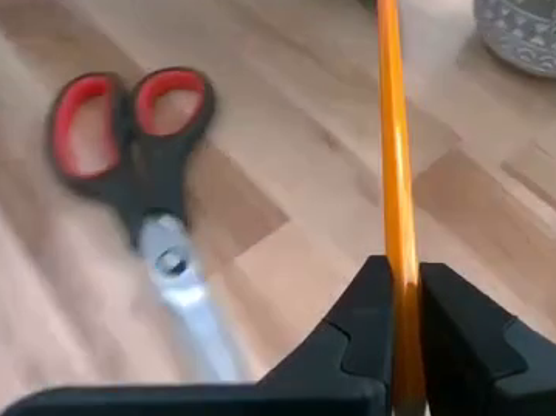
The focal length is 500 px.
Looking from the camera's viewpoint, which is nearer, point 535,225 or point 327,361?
point 327,361

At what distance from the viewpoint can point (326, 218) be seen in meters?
0.209

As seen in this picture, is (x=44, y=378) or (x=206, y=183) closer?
(x=44, y=378)

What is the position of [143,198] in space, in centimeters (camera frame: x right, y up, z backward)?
(-5.3, 0.4, -21.4)

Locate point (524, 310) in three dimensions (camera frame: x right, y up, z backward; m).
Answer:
(0.092, -0.039, -0.177)

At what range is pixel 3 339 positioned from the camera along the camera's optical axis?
0.194m

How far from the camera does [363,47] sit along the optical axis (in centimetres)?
26.6

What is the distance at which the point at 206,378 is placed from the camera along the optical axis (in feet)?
0.584

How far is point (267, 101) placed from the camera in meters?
0.249

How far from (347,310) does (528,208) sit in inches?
6.18

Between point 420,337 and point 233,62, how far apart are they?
0.209 metres

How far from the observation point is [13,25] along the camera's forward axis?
297 millimetres

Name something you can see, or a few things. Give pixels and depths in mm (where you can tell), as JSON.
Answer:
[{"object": "orange pencil", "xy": [392, 129]}, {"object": "red-handled scissors", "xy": [144, 173], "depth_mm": 220}, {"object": "table", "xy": [293, 189], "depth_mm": 218}]

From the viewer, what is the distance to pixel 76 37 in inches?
11.33

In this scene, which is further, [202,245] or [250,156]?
[250,156]

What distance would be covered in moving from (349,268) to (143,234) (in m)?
0.081

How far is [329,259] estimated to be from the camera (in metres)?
0.198

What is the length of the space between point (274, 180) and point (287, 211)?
0.056 feet
